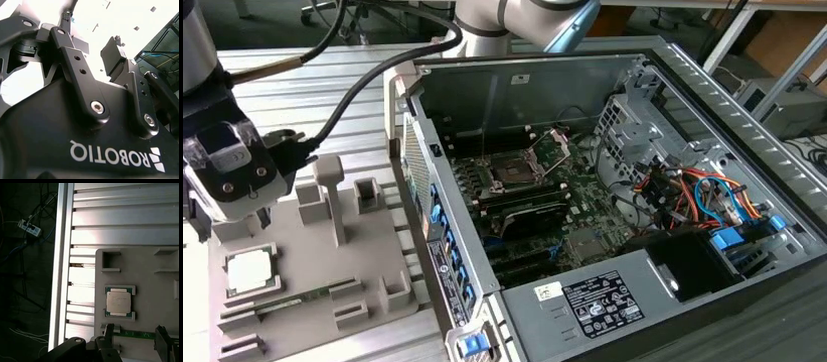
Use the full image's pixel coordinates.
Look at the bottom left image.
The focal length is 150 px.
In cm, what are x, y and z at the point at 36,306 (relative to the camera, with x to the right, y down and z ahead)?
(-38.7, 25.2, 106.6)

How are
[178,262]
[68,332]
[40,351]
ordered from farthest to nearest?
[40,351], [68,332], [178,262]

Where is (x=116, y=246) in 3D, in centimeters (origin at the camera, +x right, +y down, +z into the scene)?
(5.2, -5.0, 28.8)

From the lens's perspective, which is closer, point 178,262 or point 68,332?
point 178,262

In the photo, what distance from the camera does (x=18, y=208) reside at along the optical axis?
1.14 m

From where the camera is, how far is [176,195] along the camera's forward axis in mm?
269

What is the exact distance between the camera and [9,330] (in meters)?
1.11

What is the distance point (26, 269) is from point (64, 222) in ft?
2.99

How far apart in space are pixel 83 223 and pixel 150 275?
164 mm

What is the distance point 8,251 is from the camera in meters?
1.16

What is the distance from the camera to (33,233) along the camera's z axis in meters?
1.08

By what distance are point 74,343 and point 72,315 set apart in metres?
0.19

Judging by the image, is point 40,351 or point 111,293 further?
point 40,351

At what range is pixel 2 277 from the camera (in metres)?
1.18

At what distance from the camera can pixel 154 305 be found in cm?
25.9

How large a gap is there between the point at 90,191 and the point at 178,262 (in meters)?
0.22

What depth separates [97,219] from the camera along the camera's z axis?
0.981 ft

